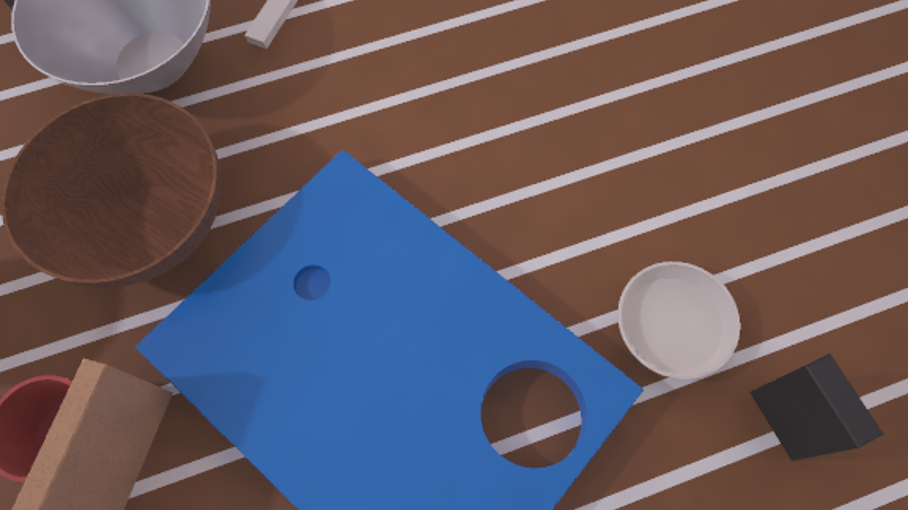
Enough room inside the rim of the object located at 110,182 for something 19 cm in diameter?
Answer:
No
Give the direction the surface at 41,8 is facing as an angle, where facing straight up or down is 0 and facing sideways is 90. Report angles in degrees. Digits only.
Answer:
65
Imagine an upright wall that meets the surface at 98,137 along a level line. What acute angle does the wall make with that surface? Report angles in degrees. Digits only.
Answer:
27
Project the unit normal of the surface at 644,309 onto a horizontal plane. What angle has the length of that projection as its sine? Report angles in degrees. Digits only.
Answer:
0
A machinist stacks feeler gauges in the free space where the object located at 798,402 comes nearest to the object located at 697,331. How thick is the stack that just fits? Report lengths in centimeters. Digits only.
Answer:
2
